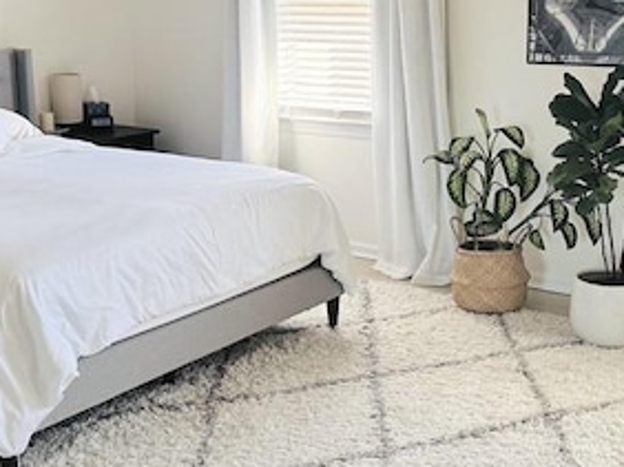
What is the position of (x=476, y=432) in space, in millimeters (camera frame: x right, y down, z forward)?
(545, 651, 3226)

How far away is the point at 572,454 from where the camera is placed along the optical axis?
10.0 feet

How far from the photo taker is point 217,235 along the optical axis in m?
3.52

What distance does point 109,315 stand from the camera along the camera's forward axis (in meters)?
3.13

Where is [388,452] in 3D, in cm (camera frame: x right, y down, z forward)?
(24, 68, 312)

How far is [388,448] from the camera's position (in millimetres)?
3146

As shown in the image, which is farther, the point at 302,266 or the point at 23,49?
the point at 23,49

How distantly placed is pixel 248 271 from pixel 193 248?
30 centimetres

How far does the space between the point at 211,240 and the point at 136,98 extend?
263cm

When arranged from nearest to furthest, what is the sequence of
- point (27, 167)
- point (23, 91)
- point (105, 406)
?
1. point (105, 406)
2. point (27, 167)
3. point (23, 91)

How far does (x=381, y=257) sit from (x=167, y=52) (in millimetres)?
1804

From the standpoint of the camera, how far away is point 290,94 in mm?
5274

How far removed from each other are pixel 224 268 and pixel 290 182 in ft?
1.73

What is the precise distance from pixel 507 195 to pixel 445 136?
0.48m

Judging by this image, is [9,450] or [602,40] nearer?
[9,450]

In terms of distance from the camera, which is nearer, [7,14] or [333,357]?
[333,357]

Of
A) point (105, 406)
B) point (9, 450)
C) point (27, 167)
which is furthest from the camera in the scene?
point (27, 167)

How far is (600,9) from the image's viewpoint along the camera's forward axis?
4.09 m

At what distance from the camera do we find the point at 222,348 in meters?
3.74

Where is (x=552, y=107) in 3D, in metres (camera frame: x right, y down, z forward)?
(0.95, -0.50, 3.78)

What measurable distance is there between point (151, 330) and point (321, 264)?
902mm

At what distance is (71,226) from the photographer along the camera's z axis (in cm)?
324

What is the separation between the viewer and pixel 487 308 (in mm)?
4271
